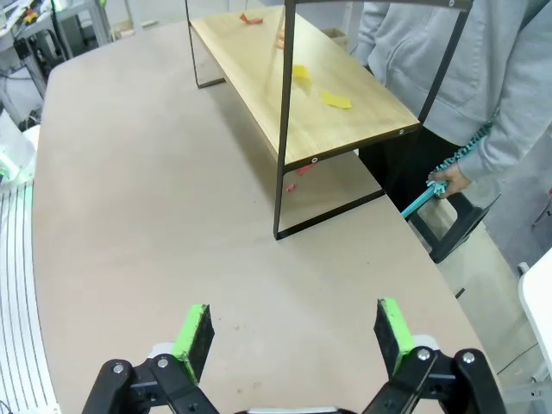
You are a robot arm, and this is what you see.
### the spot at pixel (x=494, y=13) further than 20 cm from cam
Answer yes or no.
yes

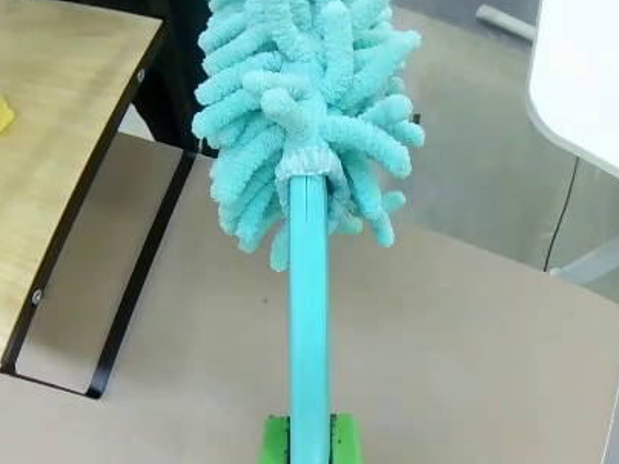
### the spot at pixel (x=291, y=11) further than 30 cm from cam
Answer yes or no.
no

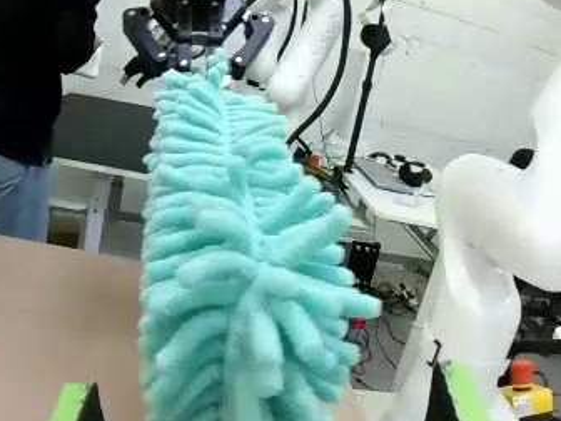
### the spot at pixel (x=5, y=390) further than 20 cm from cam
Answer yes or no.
yes

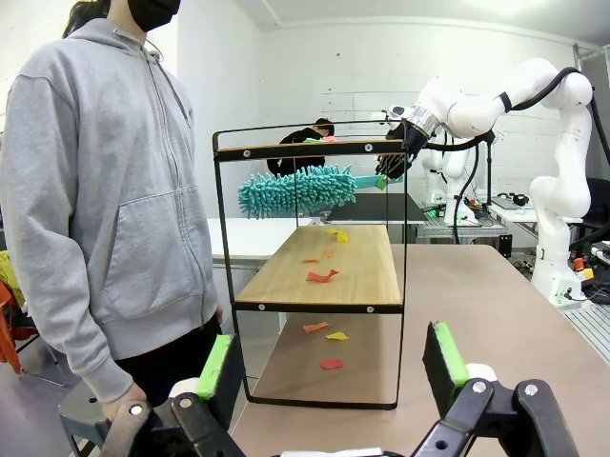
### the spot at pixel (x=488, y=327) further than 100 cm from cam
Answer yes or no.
no

